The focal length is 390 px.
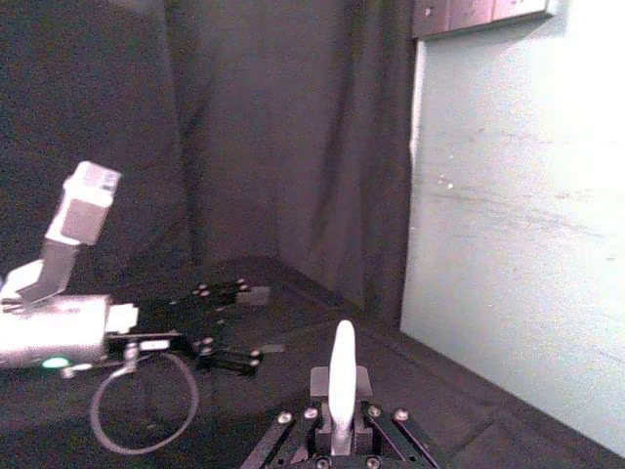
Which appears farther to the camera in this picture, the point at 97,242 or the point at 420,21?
the point at 420,21

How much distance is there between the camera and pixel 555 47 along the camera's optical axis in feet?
2.053

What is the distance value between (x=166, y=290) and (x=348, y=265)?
0.432 meters

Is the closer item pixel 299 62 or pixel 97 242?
pixel 97 242

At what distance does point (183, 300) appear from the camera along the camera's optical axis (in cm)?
37.7

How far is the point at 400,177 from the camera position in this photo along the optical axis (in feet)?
2.857

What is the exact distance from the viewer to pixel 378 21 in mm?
792

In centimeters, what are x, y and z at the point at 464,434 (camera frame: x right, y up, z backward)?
(15.4, -20.2, -38.7)

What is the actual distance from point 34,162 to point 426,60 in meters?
0.778

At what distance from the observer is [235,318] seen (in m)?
0.608

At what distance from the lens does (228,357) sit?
0.341 m

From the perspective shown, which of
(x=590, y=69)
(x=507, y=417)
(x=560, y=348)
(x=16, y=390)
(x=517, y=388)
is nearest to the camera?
(x=507, y=417)

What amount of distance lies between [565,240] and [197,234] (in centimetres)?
70.4

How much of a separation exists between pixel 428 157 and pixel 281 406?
642 mm

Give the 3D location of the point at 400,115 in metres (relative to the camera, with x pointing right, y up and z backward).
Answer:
(0.194, 0.261, -0.838)

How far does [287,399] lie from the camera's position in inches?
16.88

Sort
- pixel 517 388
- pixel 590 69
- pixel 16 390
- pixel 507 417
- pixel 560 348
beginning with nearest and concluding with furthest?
pixel 507 417, pixel 16 390, pixel 590 69, pixel 560 348, pixel 517 388

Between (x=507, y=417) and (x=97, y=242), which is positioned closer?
(x=507, y=417)

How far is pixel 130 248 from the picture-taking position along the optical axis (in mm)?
751

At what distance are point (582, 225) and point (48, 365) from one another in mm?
748

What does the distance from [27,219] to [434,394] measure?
27.62 inches

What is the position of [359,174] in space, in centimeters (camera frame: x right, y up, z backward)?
(11.0, 13.9, -88.4)

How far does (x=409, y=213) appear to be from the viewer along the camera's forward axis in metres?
0.896
